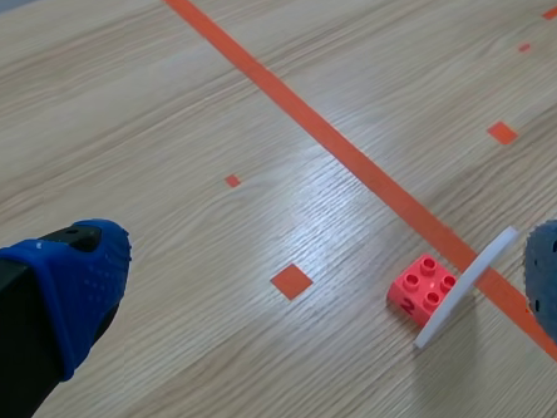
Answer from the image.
Estimate how far from the lens the spot at pixel (154, 131) is. -> Approximately 389mm.
Is the spot at pixel (221, 380) more in the foreground than the spot at pixel (4, 176)? -> Yep.
The spot at pixel (548, 165) — depth? -> Approximately 373mm.
Please tell me the depth of the spot at pixel (277, 401) as seen from the camera. -> Approximately 271mm.
what is distance of the spot at pixel (321, 396) to the camera -> Approximately 273mm.
Distance of the spot at pixel (503, 372) from the lens? -> Approximately 281mm.
